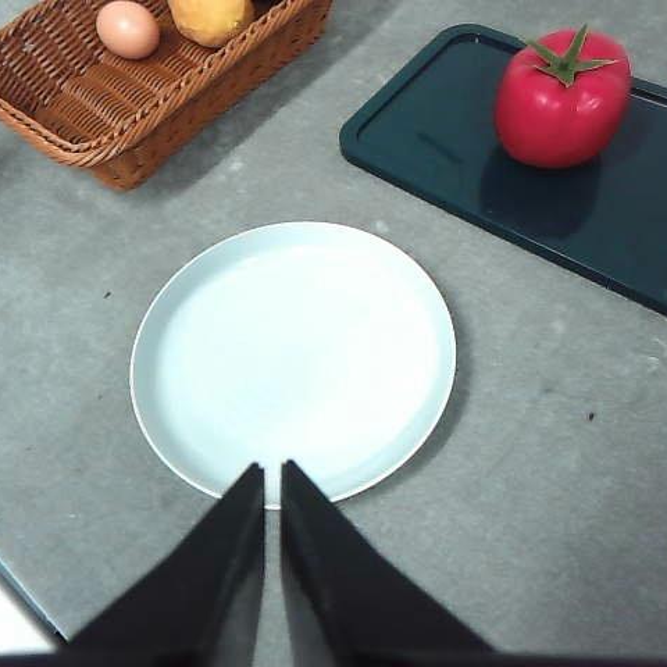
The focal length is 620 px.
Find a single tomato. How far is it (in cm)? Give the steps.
Pixel: (560, 97)
Opposite edges: (502, 78), (622, 118)
Size in pixels = sqrt((622 - 502)^2 + (118 - 78)^2) = 126 px
True size ≈ 7.2 cm
Depth = focal length * true size / size in pixels = 620 * 7.2 / 126 = 35.4 cm
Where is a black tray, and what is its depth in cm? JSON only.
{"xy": [439, 139], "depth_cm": 44.0}
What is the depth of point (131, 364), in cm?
36.8
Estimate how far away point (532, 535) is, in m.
0.301
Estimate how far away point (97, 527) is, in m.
0.341
